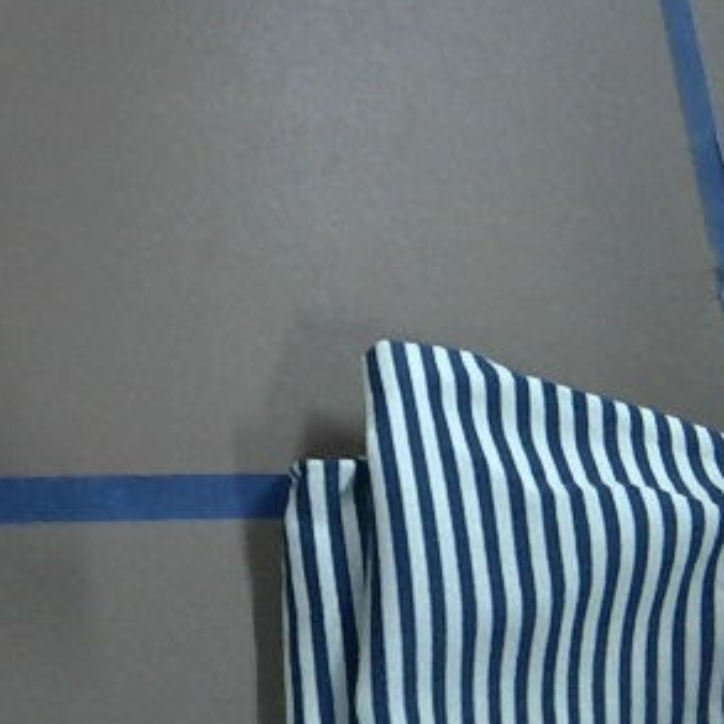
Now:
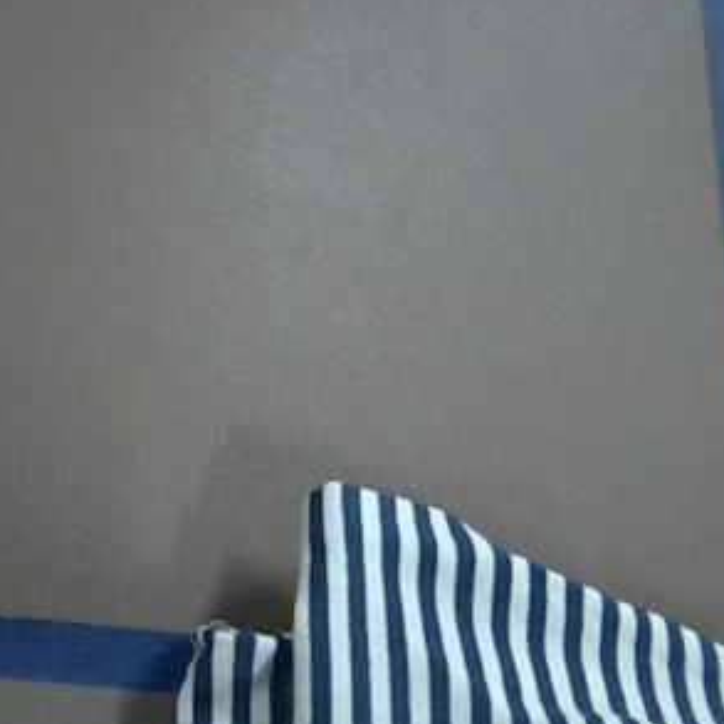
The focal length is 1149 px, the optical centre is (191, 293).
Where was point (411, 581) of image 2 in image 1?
[452, 405]
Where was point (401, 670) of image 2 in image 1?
[452, 470]
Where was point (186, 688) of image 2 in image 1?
[290, 507]
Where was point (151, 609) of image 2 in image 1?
[254, 457]
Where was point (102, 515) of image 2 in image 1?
[206, 392]
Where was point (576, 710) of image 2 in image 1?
[589, 483]
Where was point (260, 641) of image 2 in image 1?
[342, 464]
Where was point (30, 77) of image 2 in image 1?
[97, 58]
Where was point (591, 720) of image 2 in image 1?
[601, 489]
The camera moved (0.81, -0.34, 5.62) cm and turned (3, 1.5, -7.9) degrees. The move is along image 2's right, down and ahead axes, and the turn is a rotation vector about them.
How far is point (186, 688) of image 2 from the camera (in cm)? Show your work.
In image 1: (290, 507)
Lens distortion: small
Without the rotation = (290, 507) rotated by (-3, -1.5, 7.9) degrees = (226, 579)
Disparity in y = 579 − 688 = -109 px
Pixels from centre = 579 − 293 = 286 px
Depth = (focal length × move down − pixels from centre × move ahead) ÷ disparity = (1149 × (-0.34) − 286 × 5.62) ÷ (-109) = (-390.66 − 1607.32) ÷ (-109) = -1997.98 ÷ (-109) = 18.3 cm
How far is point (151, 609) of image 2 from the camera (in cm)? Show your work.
In image 1: (254, 457)
Lens distortion: small
Without the rotation = (254, 457) rotated by (-3, -1.5, 7.9) degrees = (197, 524)
Disparity in y = 524 − 609 = -85 px
Pixels from centre = 524 − 293 = 231 px
Depth = (focal length × move down − pixels from centre × move ahead) ÷ disparity = (1149 × (-0.34) − 231 × 5.62) ÷ (-85) = (-390.66 − 1298.22) ÷ (-85) = -1688.88 ÷ (-85) = 19.9 cm
